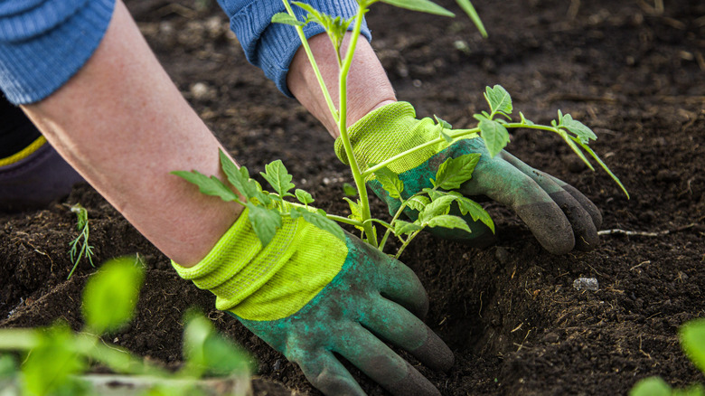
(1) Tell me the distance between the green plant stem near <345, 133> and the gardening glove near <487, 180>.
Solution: 0.123 m.
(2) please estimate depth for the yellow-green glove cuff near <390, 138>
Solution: 0.662 m.
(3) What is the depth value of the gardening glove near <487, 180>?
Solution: 0.641 m.
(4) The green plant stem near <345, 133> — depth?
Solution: 0.591 m.
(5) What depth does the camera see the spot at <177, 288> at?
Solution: 0.674 m.
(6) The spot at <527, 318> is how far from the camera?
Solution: 0.636 m.
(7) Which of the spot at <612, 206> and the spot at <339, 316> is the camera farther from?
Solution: The spot at <612, 206>.
